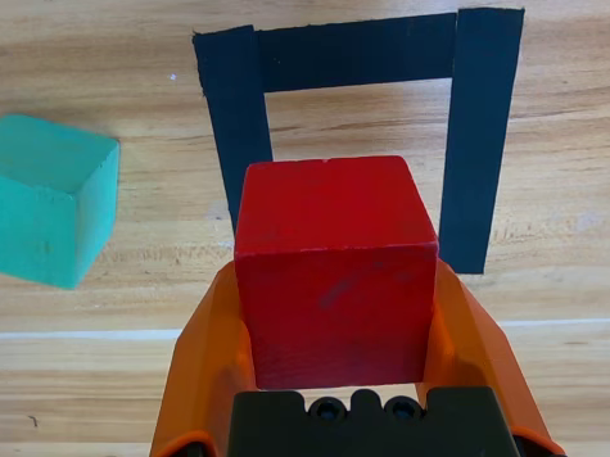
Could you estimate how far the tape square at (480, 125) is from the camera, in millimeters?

It's 174 millimeters away.

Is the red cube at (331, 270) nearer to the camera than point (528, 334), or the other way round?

Should be the red cube at (331, 270).

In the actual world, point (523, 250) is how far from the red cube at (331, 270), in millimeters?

About 131 millimeters.

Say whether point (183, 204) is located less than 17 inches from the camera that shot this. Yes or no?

yes

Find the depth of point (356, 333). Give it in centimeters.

It's 11.0 centimeters away.

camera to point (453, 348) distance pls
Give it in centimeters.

I'd estimate 9.9 centimeters.

